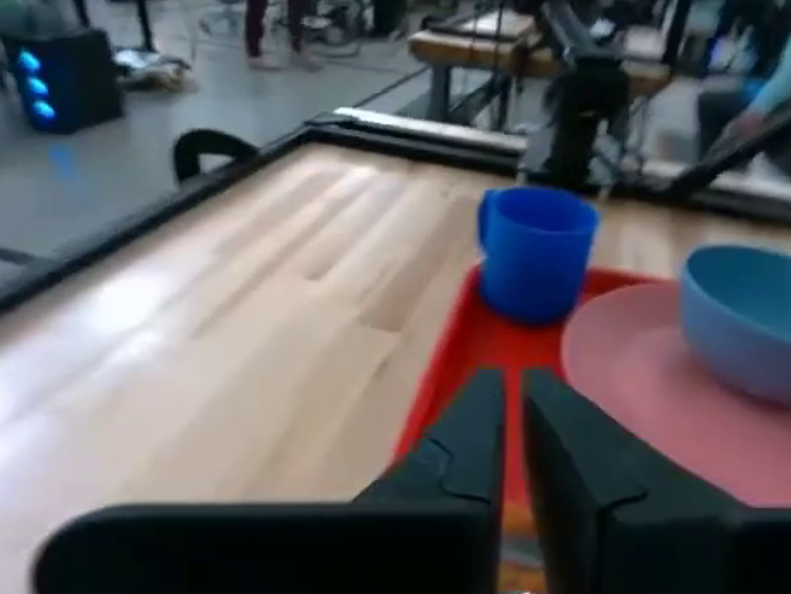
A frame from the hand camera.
the cup at pixel (550, 275), width Answer: I'd say 80 millimetres.
Depth of the red tray at pixel (484, 342) from the viewer? Answer: Estimated at 440 millimetres.
What depth would a depth sensor at the camera report for the cup at pixel (550, 275)? Answer: Maybe 437 millimetres.
How far from the cup at pixel (550, 275) is the red tray at pixel (484, 342)? Answer: Approximately 73 millimetres.
